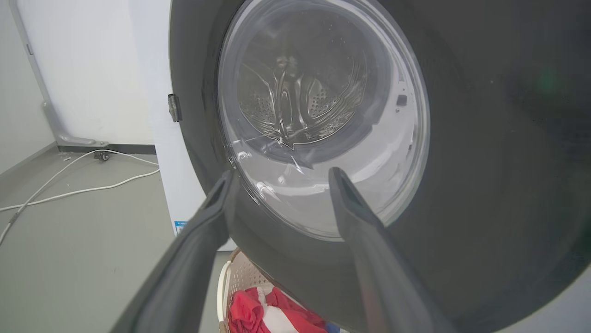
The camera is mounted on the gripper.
Range to the spot at pixel [81, 141]? In mm, please.
=> 989
Which one is closer up, the spot at pixel [85, 157] or the spot at pixel [107, 52]?
=> spot at pixel [107, 52]
Need the closer of the spot at pixel [72, 121] and the spot at pixel [123, 219] to the camera.
=> spot at pixel [123, 219]
How far is the spot at pixel [121, 22] from the spot at pixel [123, 219]? In mm, please.
=> 699
Say the depth of the spot at pixel [121, 22]. In mm, please.
=> 790
Can you tell how far the spot at pixel [89, 15] is from the camera? In mm, please.
=> 770
